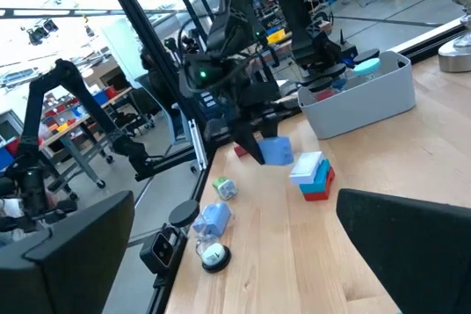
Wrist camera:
Can I get the width of the blue plug block at pixel (275, 146), in millimetres? 53 mm
how far is the small grey bin at pixel (373, 101) from the blue plug block at pixel (275, 146) in real life
Answer in millimetres. 191 mm
